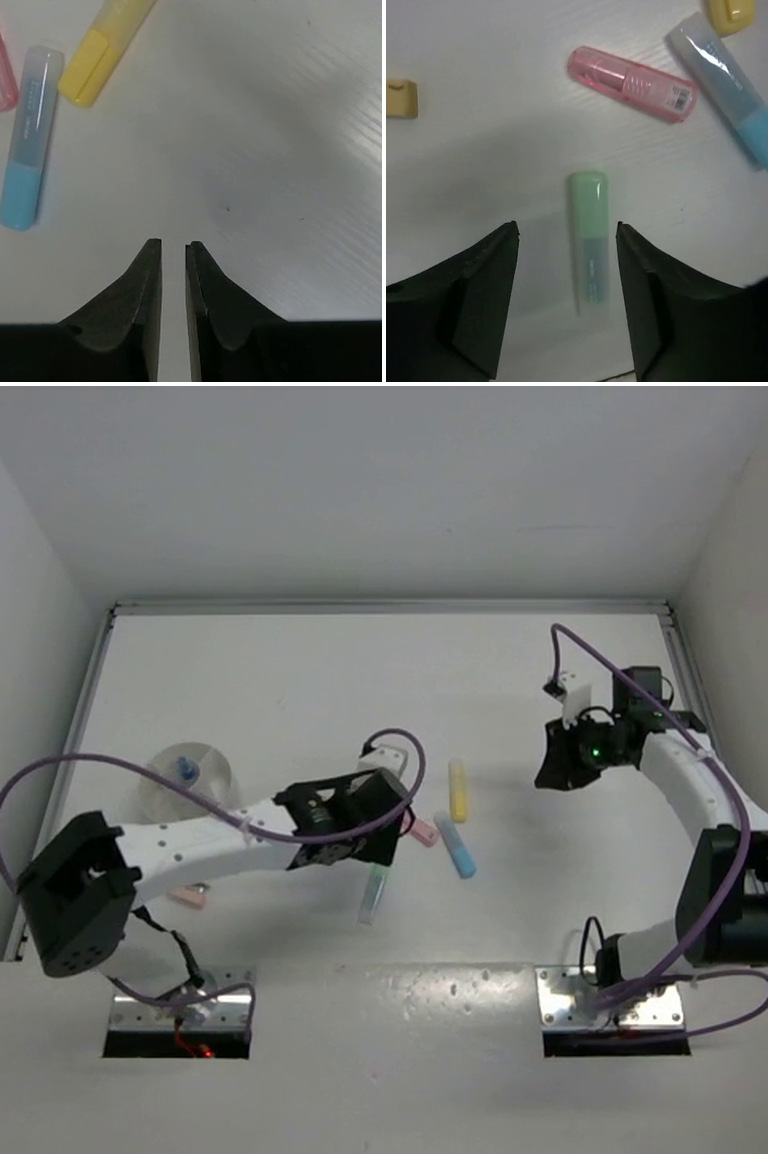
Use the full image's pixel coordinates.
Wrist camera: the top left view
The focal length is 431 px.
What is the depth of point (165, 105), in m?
0.25
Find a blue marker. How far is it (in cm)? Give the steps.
Position in the image: (30, 134)
Edges: (14, 229), (47, 47)
Size in pixels = sqrt((47 - 14)**2 + (229 - 47)**2) = 185 px
Real size ~ 11.7 cm
Depth = focal length * real size / size in pixels = 431 * 11.7 / 185 = 27.3 cm
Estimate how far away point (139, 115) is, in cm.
25.3
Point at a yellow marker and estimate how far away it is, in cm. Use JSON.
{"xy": [122, 14], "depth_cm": 23.5}
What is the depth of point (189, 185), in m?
0.25
